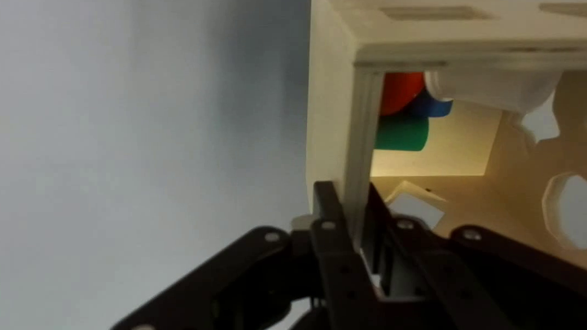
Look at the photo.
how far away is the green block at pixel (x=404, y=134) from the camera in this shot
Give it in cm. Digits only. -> 23.2
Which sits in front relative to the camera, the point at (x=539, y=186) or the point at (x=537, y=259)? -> point at (x=537, y=259)
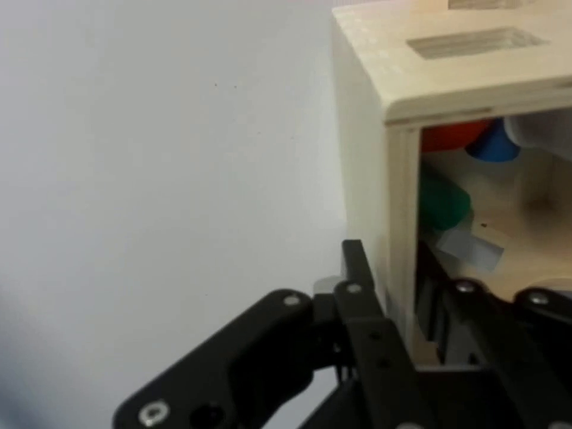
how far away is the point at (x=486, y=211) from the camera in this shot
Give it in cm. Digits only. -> 28.0
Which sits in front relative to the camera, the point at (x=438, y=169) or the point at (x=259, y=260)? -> point at (x=438, y=169)
